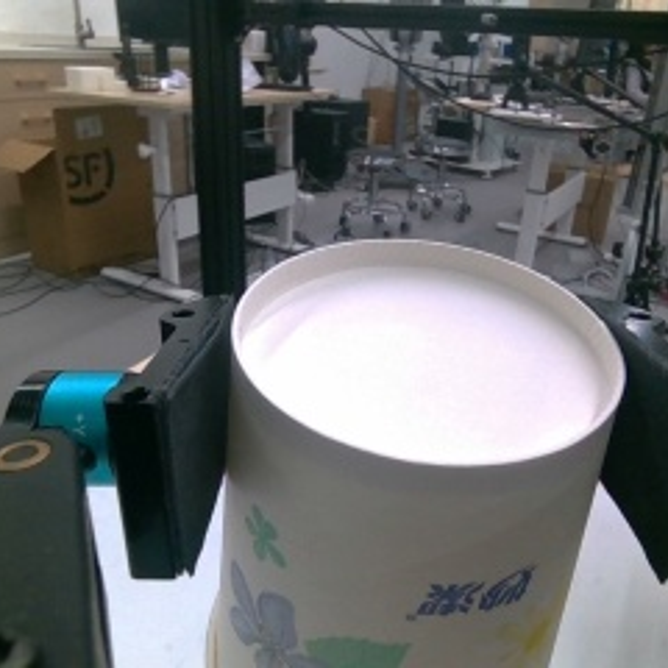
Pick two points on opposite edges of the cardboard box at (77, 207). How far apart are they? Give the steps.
Real span ≈ 61.4 cm
Edge pixels: (62, 109), (88, 271)
Span in the image = √((88 - 62)² + (271 - 109)²) = 164 px
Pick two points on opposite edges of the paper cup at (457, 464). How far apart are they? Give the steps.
Real span ≈ 4.5 cm
Edge pixels: (229, 447), (595, 475)
Span in the image = √((595 - 229)² + (475 - 447)²) = 367 px
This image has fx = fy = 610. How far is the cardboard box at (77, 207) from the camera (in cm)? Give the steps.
Depth = focal length · real span / span in the image = 610 · 61.4 / 164 = 228.4 cm
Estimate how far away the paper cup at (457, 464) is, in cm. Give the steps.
Depth = focal length · real span / span in the image = 610 · 4.5 / 367 = 7.5 cm
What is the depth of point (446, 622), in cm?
6.7
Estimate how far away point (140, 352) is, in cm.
190.8
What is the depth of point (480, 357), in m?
0.08
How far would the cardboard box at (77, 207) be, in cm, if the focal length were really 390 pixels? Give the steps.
Depth = focal length · real span / span in the image = 390 · 61.4 / 164 = 146.0 cm
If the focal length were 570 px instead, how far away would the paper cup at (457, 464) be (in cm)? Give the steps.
Depth = focal length · real span / span in the image = 570 · 4.5 / 367 = 7.0 cm
